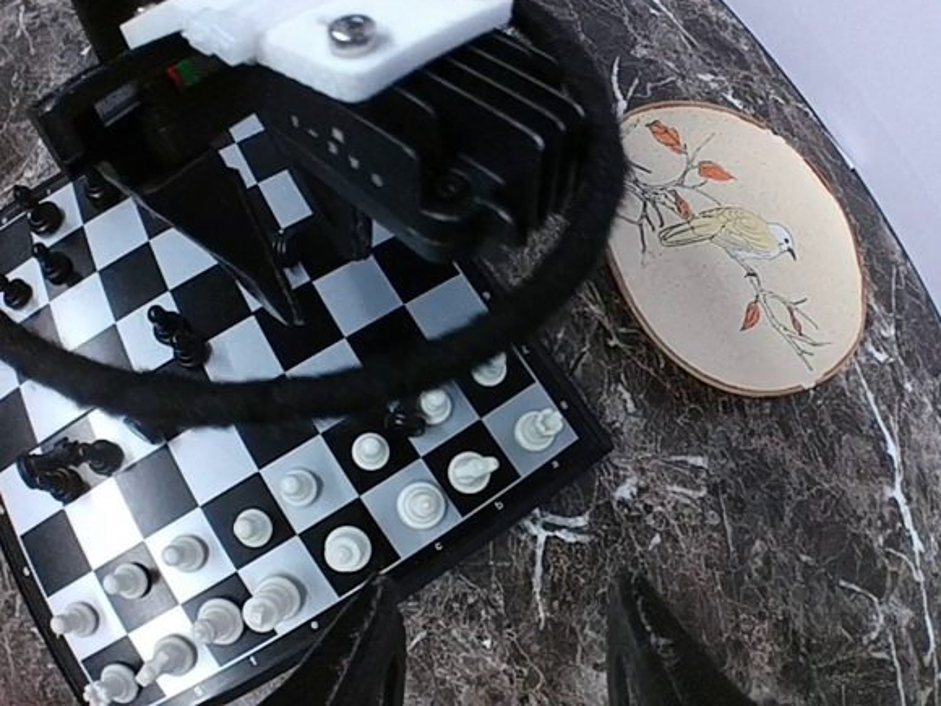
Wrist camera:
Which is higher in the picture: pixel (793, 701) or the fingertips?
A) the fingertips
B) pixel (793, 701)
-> A) the fingertips
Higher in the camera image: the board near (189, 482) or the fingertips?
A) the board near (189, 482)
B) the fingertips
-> A) the board near (189, 482)
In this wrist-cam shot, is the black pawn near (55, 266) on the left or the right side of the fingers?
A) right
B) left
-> B) left
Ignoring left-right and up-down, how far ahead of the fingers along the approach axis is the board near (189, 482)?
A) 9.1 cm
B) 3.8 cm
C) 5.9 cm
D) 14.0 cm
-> A) 9.1 cm
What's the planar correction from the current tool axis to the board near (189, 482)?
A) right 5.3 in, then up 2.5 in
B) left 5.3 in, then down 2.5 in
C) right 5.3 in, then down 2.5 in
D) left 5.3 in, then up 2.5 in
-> B) left 5.3 in, then down 2.5 in
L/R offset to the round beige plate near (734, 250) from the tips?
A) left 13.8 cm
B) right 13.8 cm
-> B) right 13.8 cm
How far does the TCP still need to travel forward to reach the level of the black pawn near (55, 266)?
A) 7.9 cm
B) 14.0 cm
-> B) 14.0 cm
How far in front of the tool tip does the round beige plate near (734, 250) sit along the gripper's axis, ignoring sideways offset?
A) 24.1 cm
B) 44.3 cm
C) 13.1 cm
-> A) 24.1 cm
